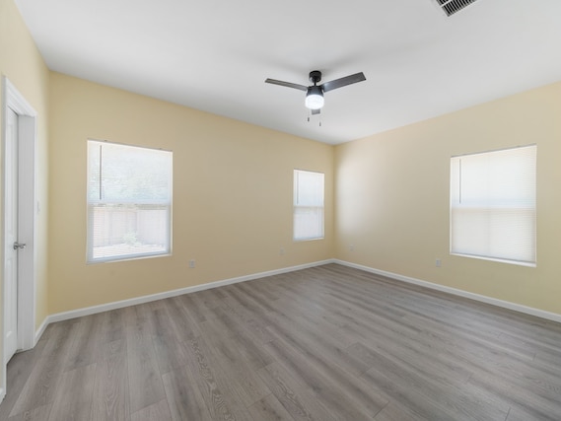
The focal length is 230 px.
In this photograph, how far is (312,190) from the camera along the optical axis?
513 centimetres

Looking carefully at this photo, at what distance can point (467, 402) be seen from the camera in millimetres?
1445

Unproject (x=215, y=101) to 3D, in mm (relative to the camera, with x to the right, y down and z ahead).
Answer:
(-910, -1569, 3294)

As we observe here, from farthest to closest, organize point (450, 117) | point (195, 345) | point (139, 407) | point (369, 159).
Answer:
point (369, 159), point (450, 117), point (195, 345), point (139, 407)

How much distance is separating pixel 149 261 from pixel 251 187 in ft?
6.42

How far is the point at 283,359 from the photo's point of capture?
1.96m

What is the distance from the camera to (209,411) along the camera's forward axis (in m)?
1.49

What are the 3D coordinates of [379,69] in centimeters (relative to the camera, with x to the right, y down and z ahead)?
(109, -154, 239)

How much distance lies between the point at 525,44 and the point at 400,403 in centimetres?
317

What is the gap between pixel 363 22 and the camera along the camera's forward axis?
181 cm

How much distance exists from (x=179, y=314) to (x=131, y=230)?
4.36 ft

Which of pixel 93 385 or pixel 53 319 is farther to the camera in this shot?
pixel 53 319

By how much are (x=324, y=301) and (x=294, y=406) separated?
1.77 metres

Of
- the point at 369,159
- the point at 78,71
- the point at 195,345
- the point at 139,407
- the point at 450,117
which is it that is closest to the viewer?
the point at 139,407

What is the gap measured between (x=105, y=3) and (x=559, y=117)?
4.66 m

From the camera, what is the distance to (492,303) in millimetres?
2935

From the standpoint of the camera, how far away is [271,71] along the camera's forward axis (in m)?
2.51

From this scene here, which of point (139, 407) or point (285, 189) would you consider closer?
point (139, 407)

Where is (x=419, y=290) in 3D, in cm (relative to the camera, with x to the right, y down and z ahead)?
(226, 129, 349)

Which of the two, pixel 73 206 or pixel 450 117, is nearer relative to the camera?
pixel 73 206

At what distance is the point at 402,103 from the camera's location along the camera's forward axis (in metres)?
3.11

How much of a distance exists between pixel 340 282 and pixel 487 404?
2538mm

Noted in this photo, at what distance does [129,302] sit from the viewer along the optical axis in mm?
3113
